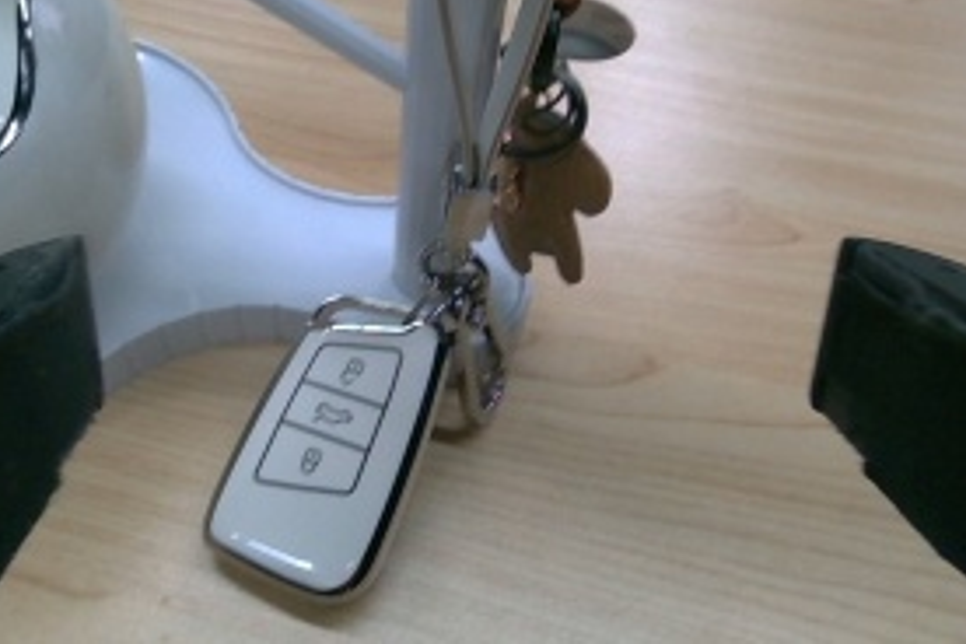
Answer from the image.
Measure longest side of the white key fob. Probably 2.3 inches.
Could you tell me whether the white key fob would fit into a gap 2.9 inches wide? yep
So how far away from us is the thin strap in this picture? Maybe 5.7 inches.
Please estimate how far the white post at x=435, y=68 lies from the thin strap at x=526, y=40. I get 0.8 inches.
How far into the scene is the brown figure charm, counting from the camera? Looks like 7.0 inches.
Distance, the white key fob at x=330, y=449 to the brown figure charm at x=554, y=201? About 3.0 inches apart.
